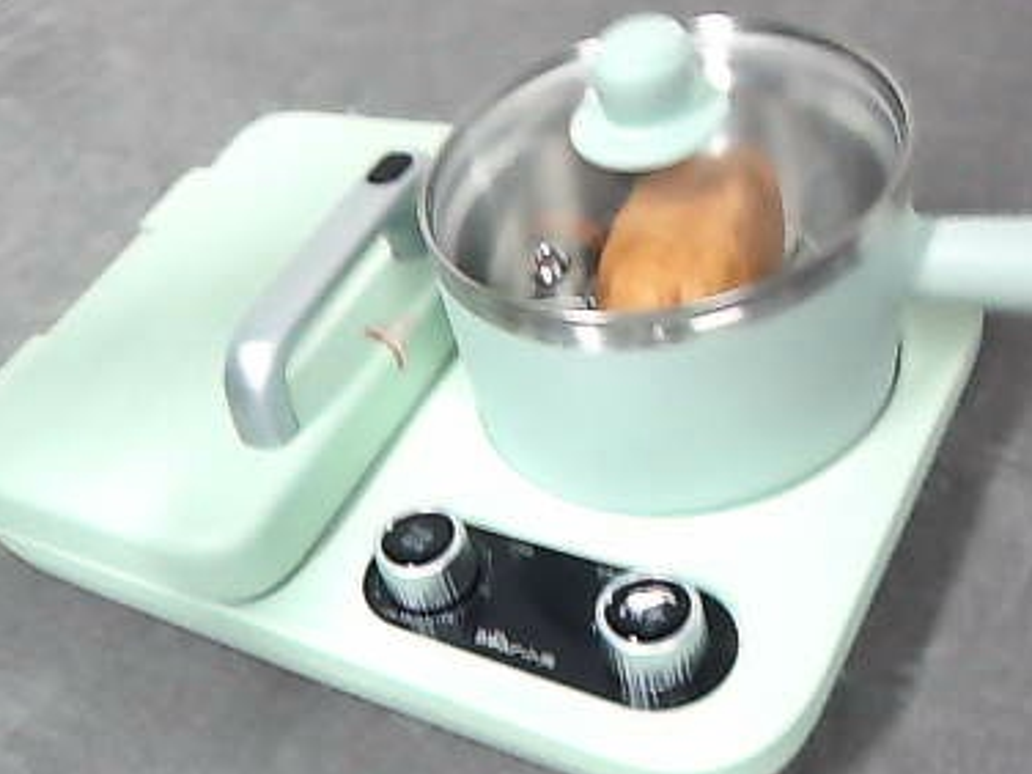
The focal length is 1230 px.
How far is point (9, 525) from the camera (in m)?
0.510
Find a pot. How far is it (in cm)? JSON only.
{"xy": [693, 407], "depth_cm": 38.6}
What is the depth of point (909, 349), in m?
0.443
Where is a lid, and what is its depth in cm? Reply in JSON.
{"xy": [528, 182], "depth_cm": 44.0}
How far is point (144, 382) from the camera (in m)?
0.504
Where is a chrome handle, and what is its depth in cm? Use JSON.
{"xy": [377, 204], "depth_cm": 47.0}
